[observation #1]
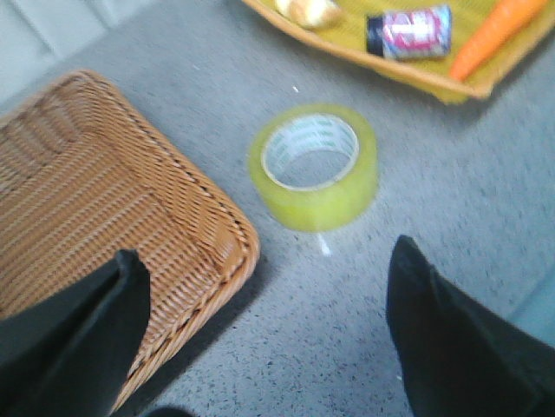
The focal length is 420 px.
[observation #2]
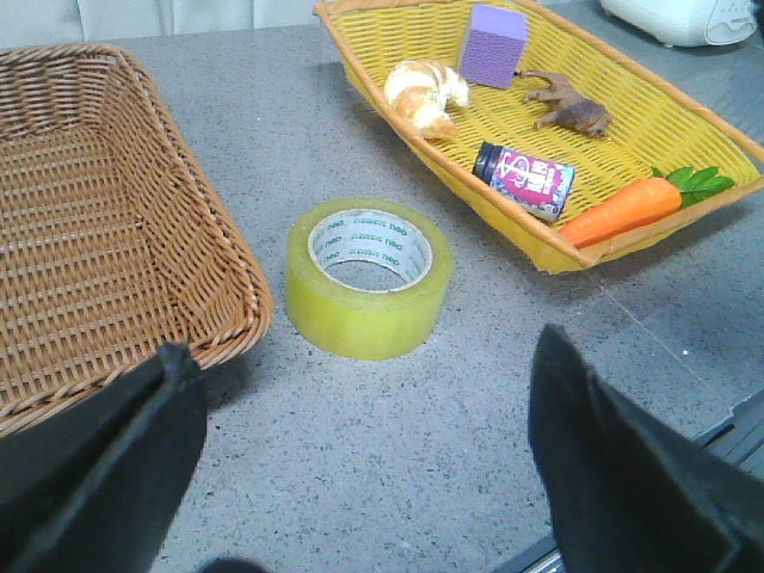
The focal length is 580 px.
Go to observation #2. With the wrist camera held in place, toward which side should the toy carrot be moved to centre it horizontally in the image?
left
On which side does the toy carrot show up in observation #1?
right
